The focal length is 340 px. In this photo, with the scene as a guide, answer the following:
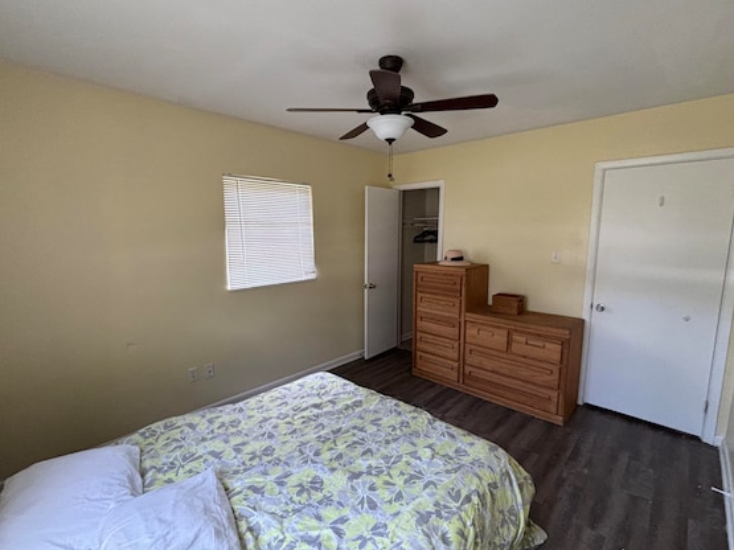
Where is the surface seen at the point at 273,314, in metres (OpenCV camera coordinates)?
(-0.89, 0.37, 3.26)

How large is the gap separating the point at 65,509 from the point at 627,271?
355cm

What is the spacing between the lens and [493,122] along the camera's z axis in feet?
9.54

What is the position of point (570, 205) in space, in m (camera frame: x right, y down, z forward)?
(1.78, -0.61, 2.98)

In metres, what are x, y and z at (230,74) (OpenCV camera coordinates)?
(-0.82, -1.20, 2.06)

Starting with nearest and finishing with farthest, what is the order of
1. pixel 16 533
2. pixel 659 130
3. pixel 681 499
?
1. pixel 16 533
2. pixel 681 499
3. pixel 659 130

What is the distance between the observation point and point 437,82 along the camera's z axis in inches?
84.3

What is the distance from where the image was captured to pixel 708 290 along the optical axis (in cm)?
241

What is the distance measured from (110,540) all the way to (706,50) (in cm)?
322

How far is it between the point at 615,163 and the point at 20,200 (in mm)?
4057

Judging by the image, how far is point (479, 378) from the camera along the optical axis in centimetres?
319

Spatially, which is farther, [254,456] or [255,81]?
[255,81]

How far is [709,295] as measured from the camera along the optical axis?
2.41 metres

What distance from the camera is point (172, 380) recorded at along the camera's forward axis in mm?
2654

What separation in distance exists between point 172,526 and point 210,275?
204cm

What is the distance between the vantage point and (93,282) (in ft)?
7.35

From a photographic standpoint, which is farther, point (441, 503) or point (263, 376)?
point (263, 376)

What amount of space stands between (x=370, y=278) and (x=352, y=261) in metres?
0.30

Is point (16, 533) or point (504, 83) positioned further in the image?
point (504, 83)

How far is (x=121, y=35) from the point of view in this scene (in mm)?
1650

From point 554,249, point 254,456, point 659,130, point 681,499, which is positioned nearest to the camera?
point 254,456

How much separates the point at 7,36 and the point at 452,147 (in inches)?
132

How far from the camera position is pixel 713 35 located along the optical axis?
1.58 metres
